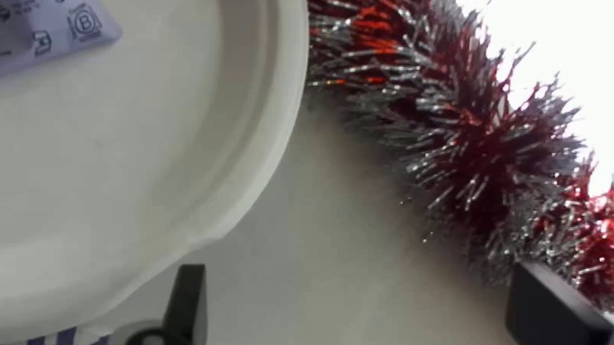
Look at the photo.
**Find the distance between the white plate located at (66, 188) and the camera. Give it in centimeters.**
Estimated at 18.4 cm.

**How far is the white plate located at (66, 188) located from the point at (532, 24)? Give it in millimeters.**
About 224 mm.

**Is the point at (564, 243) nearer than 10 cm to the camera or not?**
No

